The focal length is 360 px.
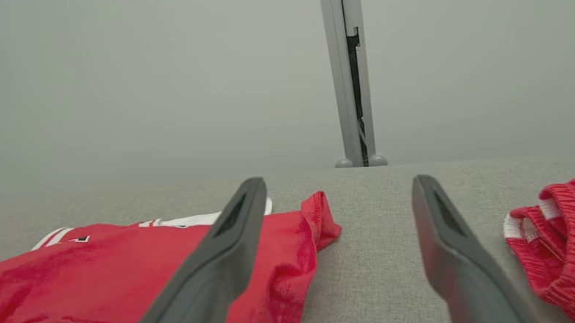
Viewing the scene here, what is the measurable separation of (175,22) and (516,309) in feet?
2.459

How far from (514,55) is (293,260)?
1.861 feet

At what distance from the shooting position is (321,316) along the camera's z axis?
0.249 meters

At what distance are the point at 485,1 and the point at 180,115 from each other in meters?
0.616

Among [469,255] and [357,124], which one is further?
[357,124]

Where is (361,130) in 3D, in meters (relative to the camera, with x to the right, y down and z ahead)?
(0.149, -0.062, 0.724)

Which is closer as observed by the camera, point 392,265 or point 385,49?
point 392,265

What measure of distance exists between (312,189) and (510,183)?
21.1 centimetres

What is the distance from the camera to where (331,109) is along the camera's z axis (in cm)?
70.5

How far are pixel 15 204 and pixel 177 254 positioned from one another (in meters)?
0.464

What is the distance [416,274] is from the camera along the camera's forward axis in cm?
26.2

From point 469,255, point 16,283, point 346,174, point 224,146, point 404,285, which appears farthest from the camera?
point 224,146

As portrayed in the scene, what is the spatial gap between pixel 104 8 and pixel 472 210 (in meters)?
0.743

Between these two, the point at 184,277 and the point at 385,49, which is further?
the point at 385,49

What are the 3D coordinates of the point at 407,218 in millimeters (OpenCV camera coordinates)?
(110, 53, 324)

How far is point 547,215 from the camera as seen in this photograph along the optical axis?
241mm

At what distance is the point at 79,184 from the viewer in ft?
3.069

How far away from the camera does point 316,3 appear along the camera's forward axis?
0.631m

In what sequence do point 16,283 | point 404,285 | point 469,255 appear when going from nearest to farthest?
point 469,255 < point 404,285 < point 16,283

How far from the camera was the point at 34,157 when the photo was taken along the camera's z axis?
3.056ft

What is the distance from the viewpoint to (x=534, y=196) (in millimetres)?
313

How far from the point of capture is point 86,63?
0.791m

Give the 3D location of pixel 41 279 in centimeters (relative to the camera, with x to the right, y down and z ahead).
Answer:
(-19.3, 9.3, 31.0)
